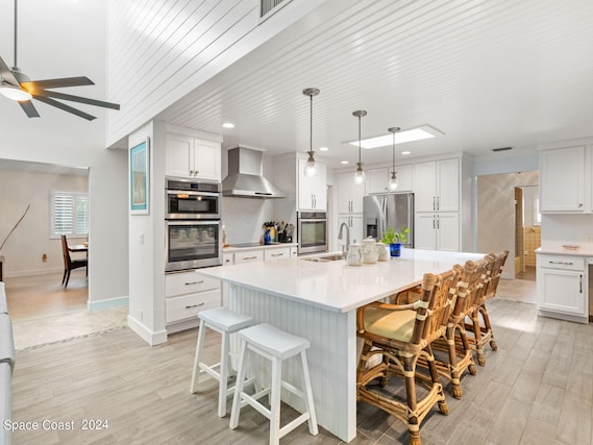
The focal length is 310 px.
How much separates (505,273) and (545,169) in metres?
2.99

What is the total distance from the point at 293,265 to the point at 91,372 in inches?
80.1

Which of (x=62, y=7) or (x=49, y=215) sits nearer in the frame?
(x=62, y=7)

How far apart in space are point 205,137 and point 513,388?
400cm

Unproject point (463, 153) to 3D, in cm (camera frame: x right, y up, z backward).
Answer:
(272, 112, -505)

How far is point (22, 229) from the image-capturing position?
7.19 m

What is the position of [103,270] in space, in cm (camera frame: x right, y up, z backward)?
(-296, -74, -473)

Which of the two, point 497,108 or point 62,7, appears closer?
point 497,108

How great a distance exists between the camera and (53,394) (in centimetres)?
239

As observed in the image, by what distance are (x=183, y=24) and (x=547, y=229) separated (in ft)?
17.6

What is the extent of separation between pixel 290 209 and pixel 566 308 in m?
4.03

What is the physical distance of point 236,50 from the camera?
2.13 m

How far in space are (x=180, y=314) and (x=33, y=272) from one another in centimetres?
606

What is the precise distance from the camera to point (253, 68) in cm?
227

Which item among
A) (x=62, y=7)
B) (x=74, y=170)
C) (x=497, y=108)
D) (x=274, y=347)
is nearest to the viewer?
(x=274, y=347)

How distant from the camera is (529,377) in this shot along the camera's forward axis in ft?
8.54

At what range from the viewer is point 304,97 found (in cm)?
287

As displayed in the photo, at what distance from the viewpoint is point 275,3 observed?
6.04 ft

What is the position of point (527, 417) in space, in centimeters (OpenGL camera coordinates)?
(157, -132, -210)

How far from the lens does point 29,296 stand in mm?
5335

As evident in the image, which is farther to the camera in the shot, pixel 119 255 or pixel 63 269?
pixel 63 269

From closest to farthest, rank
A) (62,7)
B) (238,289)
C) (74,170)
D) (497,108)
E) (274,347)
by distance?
1. (274,347)
2. (238,289)
3. (497,108)
4. (62,7)
5. (74,170)

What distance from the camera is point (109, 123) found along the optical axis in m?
4.57
